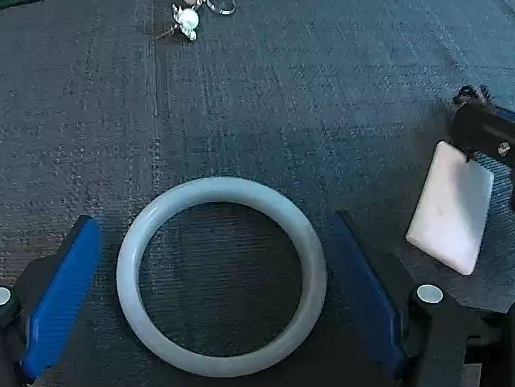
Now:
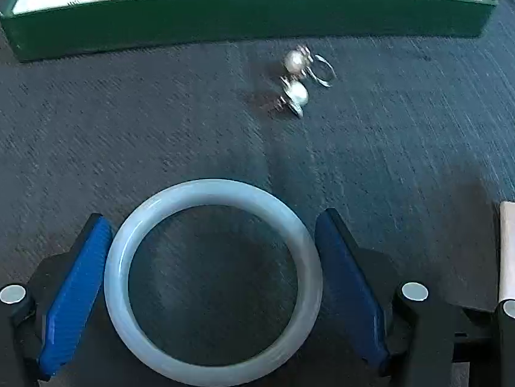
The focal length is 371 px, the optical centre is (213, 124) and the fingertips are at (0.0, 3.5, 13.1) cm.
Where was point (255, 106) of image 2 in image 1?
[153, 36]
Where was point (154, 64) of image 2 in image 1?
[70, 8]
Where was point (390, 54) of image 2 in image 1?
out of view
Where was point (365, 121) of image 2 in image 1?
[262, 45]
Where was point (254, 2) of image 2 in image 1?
out of view
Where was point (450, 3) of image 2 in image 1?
out of view
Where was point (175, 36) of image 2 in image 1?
out of view
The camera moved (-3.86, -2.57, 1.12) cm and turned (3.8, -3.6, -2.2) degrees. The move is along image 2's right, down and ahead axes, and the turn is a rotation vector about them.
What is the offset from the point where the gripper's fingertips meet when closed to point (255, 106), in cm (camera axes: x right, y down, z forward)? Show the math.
Same point in image 1: (153, 36)
Lens distortion: small
Corrected for the turn = (153, 36) rotated by (-3.8, 3.6, 2.2) degrees = (180, 60)
Parallax in x = 180 − 255 = -75 px
Pixels from centre = 180 − 213 = -33 px
Depth = (focal length × move right − pixels from centre × move ahead) ÷ parallax = (371 × (-3.86) − (-33) × 1.12) ÷ (-75) = (-1432.06 − (-36.96)) ÷ (-75) = -1395.1 ÷ (-75) = 18.6 cm
Right of the camera = (x − centre x) × depth ÷ focal length = (255 − 213) × 18.6 ÷ 371 = 2.1 cm
Down from the camera = (y − centre y) × depth ÷ focal length = (106 − 124) × 18.6 ÷ 371 = -0.9 cm
From the fingertips = (right, down, depth) − fingertips = (2.1, -0.9, 18.6) − (0.0, 3.5, 13.1) = (2.1, -4.4, 5.5) cm
Between the fingers? no
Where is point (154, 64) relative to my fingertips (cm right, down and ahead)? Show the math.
Same point in image 1: (70, 8)
Lens distortion: too large to triangulate
Depth ≈ 20.0 cm
Right of the camera = (x − centre x) × depth ÷ focal length = (154 − 213) × 20.0 ÷ 371 = -3.2 cm
Down from the camera = (y − centre y) × depth ÷ focal length = (64 − 124) × 20.0 ÷ 371 = -3.2 cm
From the fingertips = (right, down, depth) − fingertips = (-3.2, -3.2, 20.0) − (0.0, 3.5, 13.1) = (-3.2, -6.7, 6.9) cm
Between the fingers? no
